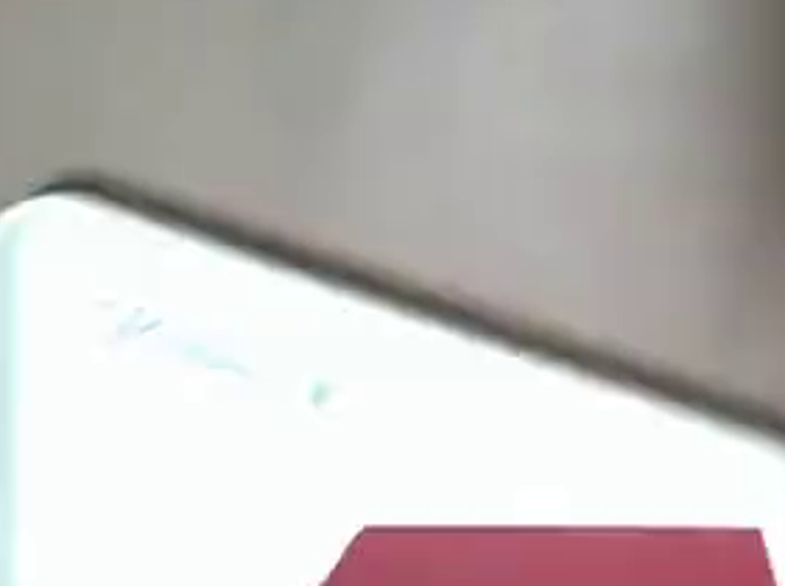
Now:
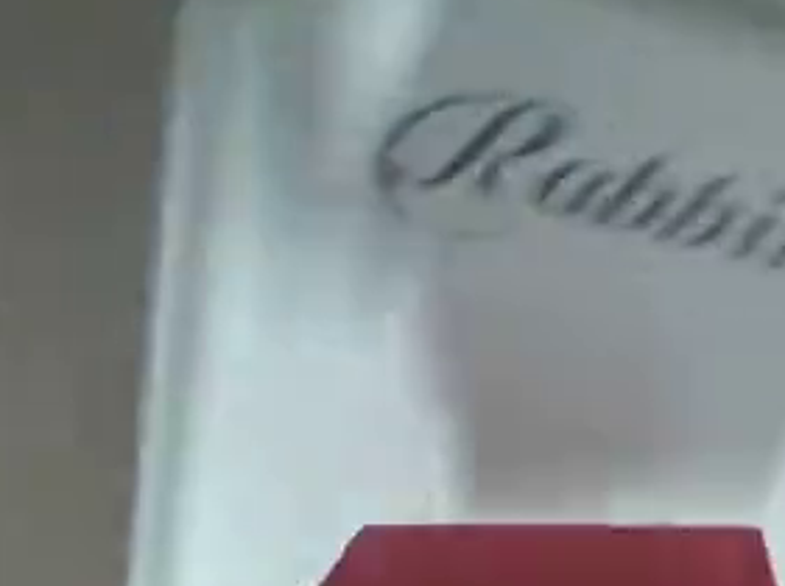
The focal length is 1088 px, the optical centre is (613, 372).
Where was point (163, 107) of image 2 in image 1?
[0, 296]
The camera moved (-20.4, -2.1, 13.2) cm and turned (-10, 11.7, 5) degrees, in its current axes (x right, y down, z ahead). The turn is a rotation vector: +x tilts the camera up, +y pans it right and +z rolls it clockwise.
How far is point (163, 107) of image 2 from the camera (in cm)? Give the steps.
Same point in image 1: (0, 296)
Lens distortion: small
Corrected for the turn = (0, 296) rotated by (10, -11.7, -5) degrees = (-373, 148)
Disparity in x = -373 - 163 = -536 px
Pixels from centre = -373 - 613 = -986 px
Depth = (focal length * move right - pixels from centre * move ahead) / disparity = (1088 * (-20.4) - (-986) * 13.2) / (-536) = (-22195.2 - (-13015.2)) / (-536) = -9180 / (-536) = 17.1 cm
